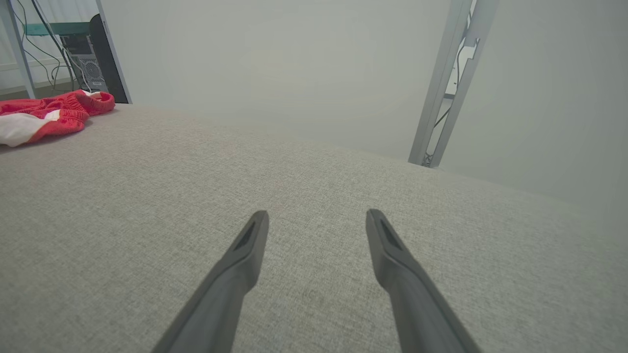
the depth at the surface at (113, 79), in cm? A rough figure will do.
126cm
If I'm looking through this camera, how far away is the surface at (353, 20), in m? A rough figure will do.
0.48m
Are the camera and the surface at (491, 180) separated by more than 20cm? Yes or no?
yes
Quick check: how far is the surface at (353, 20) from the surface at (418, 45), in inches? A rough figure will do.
5in
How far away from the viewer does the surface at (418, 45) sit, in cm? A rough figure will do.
46cm
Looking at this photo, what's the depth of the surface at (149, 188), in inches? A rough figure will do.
8in
